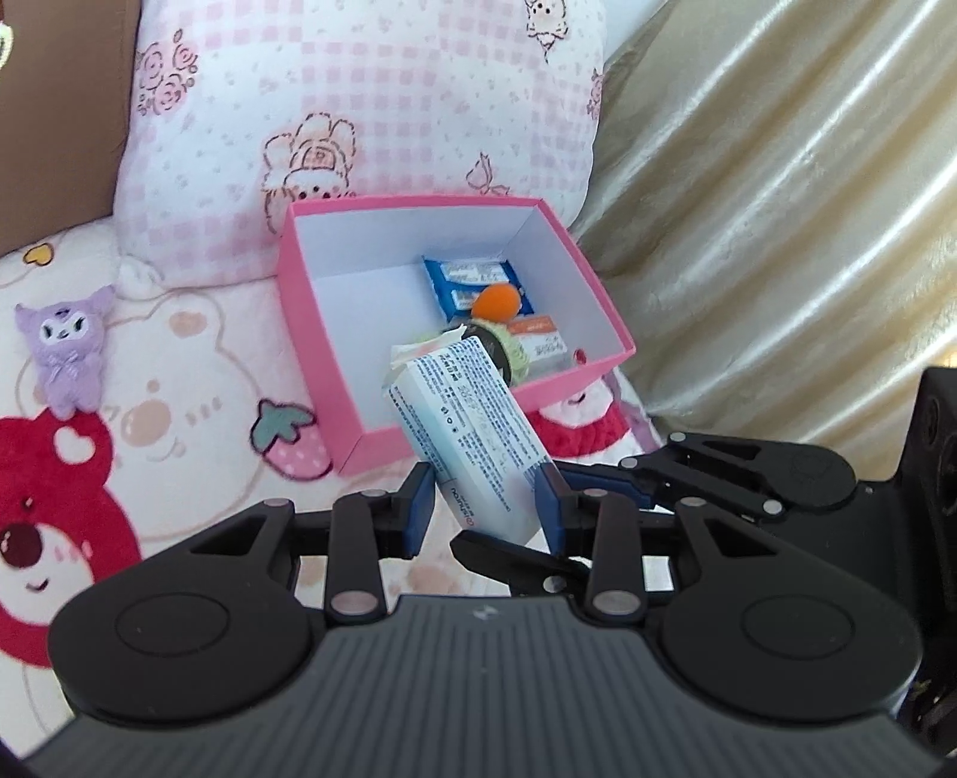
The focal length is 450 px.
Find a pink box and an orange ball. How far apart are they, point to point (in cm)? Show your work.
Pink box: pixel (357, 295), depth ≈ 43.9 cm
Orange ball: pixel (500, 301), depth ≈ 44.8 cm
Difference across the image ≈ 14.5 cm
Depth difference = 44.8 − 43.9 = 0.9 cm
Distance = √(difference across the image² + depth difference²) = √(14.5² + 0.9²) = 14.5 cm
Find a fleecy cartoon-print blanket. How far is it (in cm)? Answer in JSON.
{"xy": [204, 385], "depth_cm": 32.8}
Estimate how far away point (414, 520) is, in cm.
11.2
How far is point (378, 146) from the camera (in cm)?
40.4
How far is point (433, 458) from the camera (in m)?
0.156
